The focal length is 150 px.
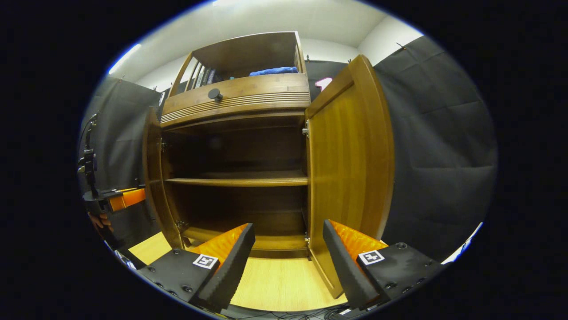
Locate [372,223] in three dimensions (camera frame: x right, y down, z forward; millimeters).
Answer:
(91, 70, 113)

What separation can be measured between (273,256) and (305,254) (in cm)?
14.0

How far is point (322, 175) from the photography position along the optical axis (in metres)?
0.292

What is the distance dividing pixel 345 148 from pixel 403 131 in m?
0.918

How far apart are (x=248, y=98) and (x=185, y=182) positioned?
0.392 meters

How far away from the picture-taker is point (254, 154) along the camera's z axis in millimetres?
784

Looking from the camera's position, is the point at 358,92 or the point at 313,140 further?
the point at 313,140

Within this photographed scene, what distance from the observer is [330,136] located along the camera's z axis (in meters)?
0.234

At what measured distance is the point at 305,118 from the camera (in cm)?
38.2

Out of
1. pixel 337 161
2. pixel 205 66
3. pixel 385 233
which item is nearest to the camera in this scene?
pixel 337 161

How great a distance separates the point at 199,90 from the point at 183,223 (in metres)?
0.643

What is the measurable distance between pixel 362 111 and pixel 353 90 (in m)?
0.037

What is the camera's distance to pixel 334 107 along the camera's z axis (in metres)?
0.198

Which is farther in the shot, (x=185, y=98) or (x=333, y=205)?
(x=185, y=98)

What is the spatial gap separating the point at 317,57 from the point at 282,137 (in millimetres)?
955

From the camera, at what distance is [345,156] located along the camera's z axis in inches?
7.25

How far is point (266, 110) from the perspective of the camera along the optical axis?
1.263ft

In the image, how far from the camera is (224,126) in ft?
1.672

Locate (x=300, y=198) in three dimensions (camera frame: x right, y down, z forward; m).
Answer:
(0.093, 0.230, 0.811)

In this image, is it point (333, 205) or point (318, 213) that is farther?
point (318, 213)

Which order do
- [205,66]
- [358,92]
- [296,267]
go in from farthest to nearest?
[205,66] > [296,267] > [358,92]

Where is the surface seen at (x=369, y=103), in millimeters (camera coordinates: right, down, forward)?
(84, -68, 111)

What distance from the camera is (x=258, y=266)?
41.5cm
